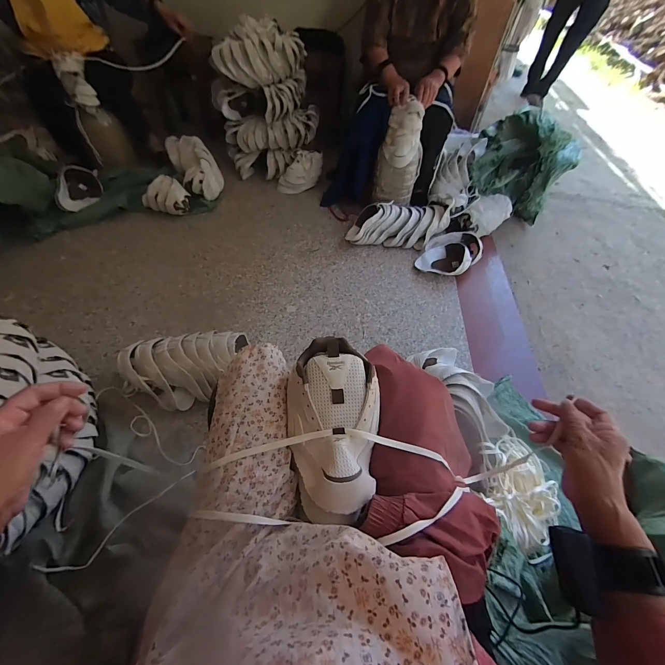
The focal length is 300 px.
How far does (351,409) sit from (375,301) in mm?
802

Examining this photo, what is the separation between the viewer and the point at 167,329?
3.378 ft

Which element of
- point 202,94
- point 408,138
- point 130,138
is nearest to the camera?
point 408,138

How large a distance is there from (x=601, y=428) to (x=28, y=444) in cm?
62.6

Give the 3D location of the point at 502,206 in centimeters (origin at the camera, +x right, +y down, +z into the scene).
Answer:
(78.1, -57.8, 139.4)

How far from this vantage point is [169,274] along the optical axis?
3.889 ft

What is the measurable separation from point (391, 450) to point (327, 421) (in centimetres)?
9.4

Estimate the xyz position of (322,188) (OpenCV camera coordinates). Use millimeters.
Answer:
(-52, -774, 1632)

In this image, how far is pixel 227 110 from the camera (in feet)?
4.954

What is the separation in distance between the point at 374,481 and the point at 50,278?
1.411 meters

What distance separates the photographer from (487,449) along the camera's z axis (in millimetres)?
726

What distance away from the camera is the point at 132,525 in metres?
0.659

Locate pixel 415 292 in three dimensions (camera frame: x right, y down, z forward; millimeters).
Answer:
(325, -155, 1184)

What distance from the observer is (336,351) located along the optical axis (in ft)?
1.335

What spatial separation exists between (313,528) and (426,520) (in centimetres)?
12.8

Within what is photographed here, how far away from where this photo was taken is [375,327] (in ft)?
3.530

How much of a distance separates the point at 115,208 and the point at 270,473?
1.562m

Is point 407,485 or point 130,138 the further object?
point 130,138

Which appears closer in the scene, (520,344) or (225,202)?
(520,344)

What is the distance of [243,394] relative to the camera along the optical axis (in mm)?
424

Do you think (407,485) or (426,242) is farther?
(426,242)

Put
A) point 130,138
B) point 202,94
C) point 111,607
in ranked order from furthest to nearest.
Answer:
point 202,94 > point 130,138 > point 111,607

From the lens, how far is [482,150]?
148.3cm
